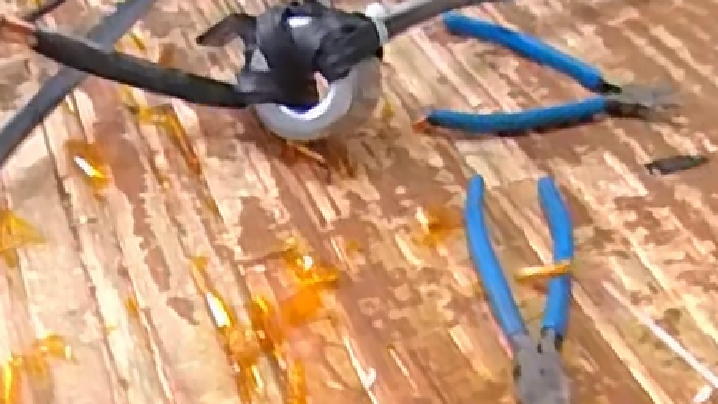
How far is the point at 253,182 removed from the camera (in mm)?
469

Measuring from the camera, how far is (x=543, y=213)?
0.471 m

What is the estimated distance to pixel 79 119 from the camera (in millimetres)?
486

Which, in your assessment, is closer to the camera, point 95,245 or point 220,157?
point 95,245

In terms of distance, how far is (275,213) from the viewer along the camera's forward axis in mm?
454

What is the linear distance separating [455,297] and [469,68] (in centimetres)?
19.1

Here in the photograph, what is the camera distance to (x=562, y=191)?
0.484 m

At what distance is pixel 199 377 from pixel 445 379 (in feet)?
0.334

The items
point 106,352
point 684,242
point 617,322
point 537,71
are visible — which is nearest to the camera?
point 106,352

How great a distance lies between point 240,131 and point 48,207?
0.110 meters

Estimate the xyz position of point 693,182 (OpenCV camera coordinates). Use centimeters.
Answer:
(17.5, -1.0, 50.2)

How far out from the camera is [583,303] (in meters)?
0.424

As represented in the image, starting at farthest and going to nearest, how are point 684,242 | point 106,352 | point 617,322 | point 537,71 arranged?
point 537,71
point 684,242
point 617,322
point 106,352

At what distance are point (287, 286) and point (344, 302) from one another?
0.087 ft

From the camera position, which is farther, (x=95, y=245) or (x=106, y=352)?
(x=95, y=245)

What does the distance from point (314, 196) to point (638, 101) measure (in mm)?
204

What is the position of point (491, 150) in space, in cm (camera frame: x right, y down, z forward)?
(7.1, -2.8, 50.7)

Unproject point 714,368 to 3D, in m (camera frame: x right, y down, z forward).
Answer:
(0.150, 0.071, 0.407)

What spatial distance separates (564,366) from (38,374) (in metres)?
0.215

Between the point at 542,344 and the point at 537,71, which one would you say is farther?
the point at 537,71

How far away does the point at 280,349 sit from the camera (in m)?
0.390

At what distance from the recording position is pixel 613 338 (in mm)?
412

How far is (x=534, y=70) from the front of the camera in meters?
0.565
